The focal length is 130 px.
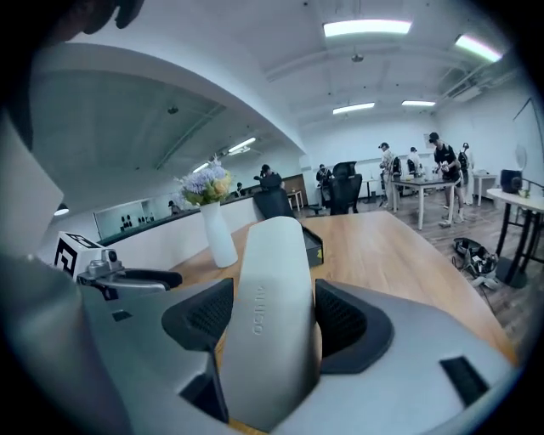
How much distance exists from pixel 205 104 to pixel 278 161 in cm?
328.4

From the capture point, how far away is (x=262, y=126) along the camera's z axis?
1.949m

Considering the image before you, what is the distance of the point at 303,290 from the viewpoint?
8.3cm

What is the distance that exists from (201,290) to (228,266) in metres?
0.430

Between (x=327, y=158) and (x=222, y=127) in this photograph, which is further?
(x=327, y=158)

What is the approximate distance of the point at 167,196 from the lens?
493.9 centimetres

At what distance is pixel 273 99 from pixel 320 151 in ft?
8.947

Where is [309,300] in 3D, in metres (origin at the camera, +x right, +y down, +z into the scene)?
(0.026, 0.059, 0.080)

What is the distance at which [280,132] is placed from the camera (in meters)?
2.387

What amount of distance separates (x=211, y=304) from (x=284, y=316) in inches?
1.79

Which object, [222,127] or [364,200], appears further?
[364,200]

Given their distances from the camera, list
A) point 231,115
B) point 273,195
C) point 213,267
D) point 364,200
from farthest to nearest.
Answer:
point 364,200 > point 231,115 > point 273,195 > point 213,267

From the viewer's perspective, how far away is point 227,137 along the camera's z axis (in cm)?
411.7

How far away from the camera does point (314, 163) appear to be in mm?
4499

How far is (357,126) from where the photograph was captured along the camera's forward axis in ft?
11.217

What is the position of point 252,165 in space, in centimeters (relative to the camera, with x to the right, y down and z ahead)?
(-93.5, -229.9, 538.0)

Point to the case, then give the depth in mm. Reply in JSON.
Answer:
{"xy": [269, 289], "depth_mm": 82}

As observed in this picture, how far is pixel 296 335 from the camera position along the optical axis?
0.200 feet
